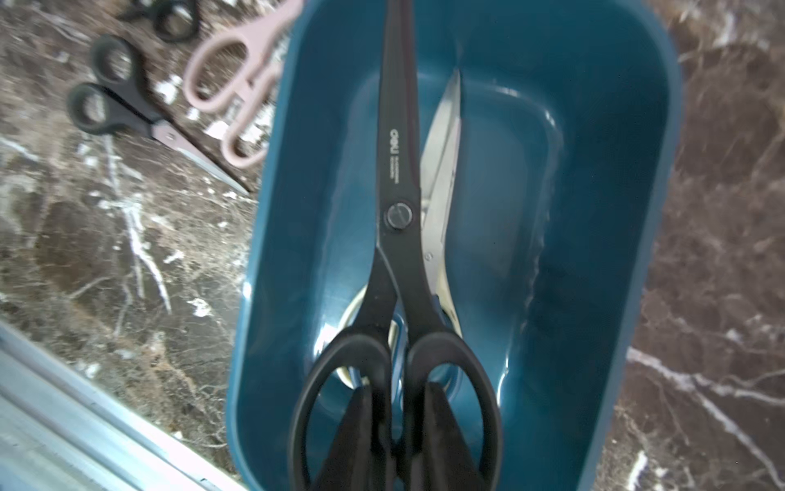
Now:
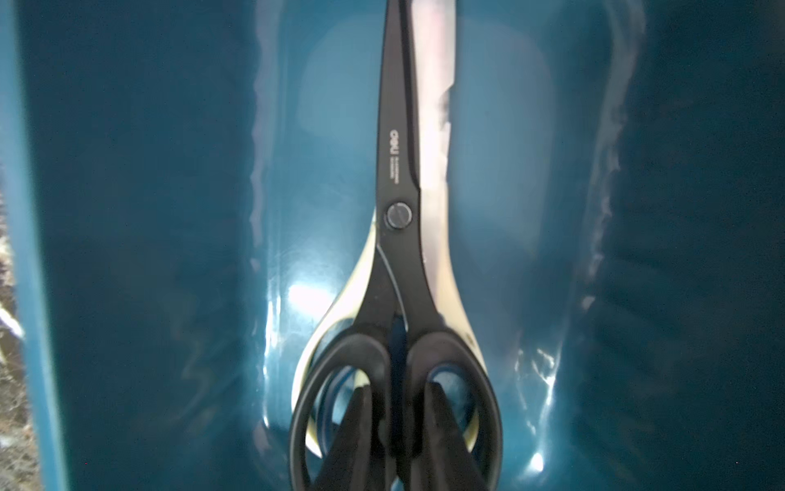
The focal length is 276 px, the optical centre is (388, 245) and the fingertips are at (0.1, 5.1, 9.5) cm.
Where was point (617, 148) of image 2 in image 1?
[549, 205]
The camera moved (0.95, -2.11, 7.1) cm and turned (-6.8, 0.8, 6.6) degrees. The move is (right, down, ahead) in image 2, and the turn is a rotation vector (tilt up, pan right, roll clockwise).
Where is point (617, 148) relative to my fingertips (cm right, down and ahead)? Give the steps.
Match in image 1: (549, 205)
Lens distortion: small
With the camera's turn undone = (549, 205) rotated by (6.8, -0.8, -6.6) degrees = (541, 153)
Disparity in x = 541 - 617 = -76 px
Pixels from centre = 541 - 388 = 153 px
Depth = (focal length * move right - pixels from centre * move ahead) / disparity = (276 * 0.95 - 153 * 7.1) / (-76) = (262.2 - 1086.3) / (-76) = -824.1 / (-76) = 10.8 cm
Right of the camera: about 9.0 cm
Down from the camera: about -3.6 cm
Offset = (right, down, depth) - fingertips = (9.0, -3.6, 10.8) - (0.1, 5.1, 9.5) = (8.9, -8.7, 1.3) cm
Between the fingers? no
